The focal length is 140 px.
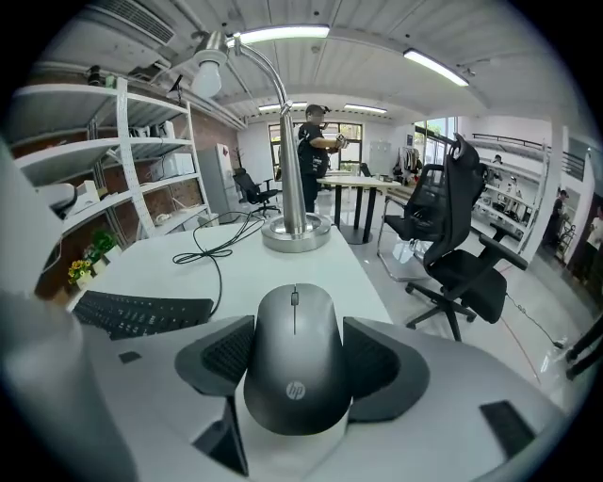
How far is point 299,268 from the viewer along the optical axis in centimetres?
21.7

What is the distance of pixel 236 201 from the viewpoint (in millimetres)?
2882

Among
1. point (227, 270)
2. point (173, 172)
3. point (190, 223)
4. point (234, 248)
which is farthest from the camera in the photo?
point (190, 223)

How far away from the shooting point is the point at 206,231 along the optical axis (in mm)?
377

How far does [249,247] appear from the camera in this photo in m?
0.279

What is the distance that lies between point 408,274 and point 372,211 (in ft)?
2.588

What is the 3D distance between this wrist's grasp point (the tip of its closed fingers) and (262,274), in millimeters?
115

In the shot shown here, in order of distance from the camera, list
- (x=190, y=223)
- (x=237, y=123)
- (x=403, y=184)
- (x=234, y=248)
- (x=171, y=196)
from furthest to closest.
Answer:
(x=403, y=184), (x=237, y=123), (x=190, y=223), (x=171, y=196), (x=234, y=248)

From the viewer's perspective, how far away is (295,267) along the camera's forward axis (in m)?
0.219

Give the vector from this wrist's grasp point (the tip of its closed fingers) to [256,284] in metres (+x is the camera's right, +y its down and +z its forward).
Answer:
(-0.053, -0.001, 0.086)

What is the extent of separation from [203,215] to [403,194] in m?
5.623

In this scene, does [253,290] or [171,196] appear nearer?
[253,290]

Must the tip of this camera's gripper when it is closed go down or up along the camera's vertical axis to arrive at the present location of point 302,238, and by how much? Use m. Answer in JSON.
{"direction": "up", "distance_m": 0.068}

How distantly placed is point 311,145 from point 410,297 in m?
1.763

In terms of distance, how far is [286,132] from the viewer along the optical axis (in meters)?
0.217

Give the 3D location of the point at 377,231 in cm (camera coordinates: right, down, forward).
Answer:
(113.1, -23.5, 193.6)

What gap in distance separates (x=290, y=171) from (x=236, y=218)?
303.9 cm

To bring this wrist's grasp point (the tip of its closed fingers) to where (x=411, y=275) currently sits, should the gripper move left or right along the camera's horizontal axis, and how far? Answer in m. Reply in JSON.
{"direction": "right", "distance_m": 1.036}

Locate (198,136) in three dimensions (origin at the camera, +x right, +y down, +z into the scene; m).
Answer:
(-2.112, -2.324, 2.171)

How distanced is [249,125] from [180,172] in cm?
439.1

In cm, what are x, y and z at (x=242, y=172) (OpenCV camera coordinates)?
(-122.2, -160.0, 275.7)

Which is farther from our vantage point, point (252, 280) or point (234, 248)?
point (234, 248)

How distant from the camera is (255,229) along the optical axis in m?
0.349

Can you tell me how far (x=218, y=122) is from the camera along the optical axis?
281.2 cm

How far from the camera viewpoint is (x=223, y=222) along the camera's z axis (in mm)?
2732

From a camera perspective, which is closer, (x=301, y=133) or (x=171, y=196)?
(x=301, y=133)

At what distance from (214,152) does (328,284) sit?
2.964 m
